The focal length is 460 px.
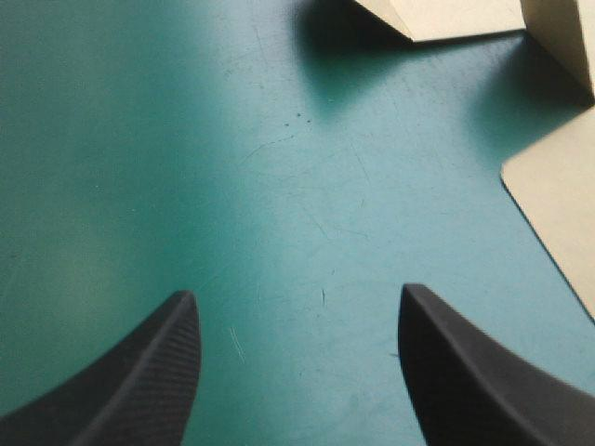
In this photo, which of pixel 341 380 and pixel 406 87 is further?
pixel 406 87

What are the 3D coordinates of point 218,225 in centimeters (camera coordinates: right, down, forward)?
(-4.8, 1.6, 29.0)

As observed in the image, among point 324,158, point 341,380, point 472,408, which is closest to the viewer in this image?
point 472,408

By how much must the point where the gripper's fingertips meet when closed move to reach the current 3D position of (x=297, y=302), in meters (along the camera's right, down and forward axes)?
(0.000, 0.026, 0.138)

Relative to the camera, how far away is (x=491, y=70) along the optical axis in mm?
369

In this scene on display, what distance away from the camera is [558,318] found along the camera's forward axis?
9.79 inches

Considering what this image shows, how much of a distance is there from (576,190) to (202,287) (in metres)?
0.242

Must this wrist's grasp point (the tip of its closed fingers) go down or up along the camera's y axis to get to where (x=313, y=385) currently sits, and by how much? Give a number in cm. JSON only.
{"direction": "down", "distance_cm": 6.2}

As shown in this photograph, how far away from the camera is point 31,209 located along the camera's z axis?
0.996 feet

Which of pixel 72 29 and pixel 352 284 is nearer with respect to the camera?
pixel 352 284

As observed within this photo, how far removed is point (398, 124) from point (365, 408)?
7.76 inches

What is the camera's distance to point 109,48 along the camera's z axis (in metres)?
0.401

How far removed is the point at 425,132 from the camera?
0.331 meters

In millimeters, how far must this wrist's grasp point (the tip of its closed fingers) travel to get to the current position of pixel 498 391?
58

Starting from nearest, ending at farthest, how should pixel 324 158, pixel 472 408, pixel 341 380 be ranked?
1. pixel 472 408
2. pixel 341 380
3. pixel 324 158

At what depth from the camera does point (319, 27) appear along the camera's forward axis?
410mm

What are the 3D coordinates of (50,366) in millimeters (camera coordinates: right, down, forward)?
(-127, 87, 243)

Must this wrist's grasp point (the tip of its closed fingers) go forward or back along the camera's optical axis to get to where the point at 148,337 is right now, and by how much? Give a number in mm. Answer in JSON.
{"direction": "back", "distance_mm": 28}

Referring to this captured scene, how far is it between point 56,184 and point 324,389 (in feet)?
0.729

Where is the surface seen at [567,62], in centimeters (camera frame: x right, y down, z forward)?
(21.2, -10.7, 36.0)

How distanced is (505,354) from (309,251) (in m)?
0.196

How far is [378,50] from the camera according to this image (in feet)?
1.273

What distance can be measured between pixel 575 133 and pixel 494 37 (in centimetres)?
11.7

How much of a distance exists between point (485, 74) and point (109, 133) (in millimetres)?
293

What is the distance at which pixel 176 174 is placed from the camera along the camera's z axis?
1.037 feet

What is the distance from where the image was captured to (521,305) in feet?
0.831

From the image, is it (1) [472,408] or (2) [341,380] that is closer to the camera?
(1) [472,408]
